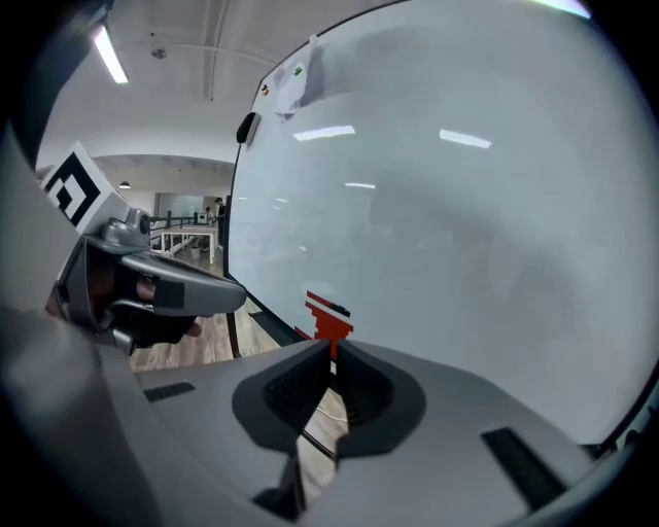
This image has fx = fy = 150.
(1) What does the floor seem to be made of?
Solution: The floor seems to be made of wood or wood-look planks.
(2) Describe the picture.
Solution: A gripper's two jaws hold a red object in front of a large glossy whiteboard, with a second hand-held gripper bearing a black-and-white tag on the left and a bright room behind.
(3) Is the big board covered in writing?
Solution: No, the big board's surface looks blank apart from reflections.
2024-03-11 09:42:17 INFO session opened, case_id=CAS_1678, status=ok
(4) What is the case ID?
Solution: CAS_1678
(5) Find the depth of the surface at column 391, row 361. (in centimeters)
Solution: 7.0 cm
